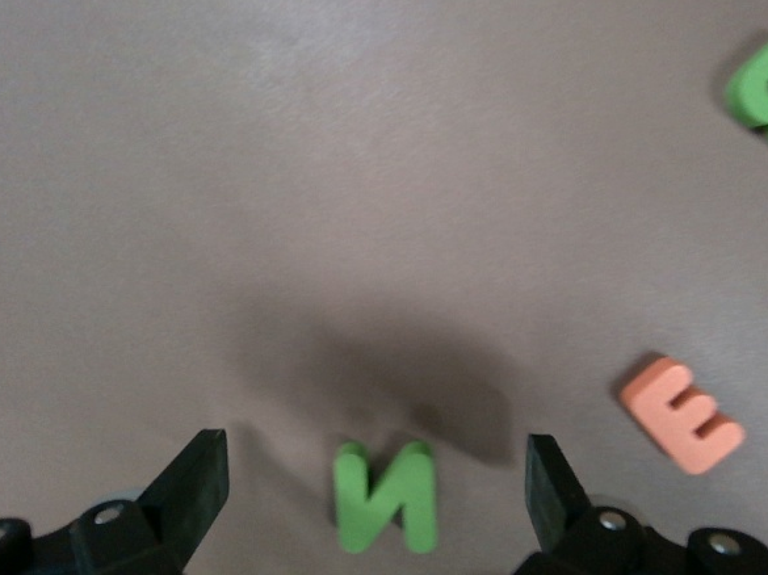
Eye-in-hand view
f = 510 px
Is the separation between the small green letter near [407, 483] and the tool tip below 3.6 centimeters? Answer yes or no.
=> Yes.
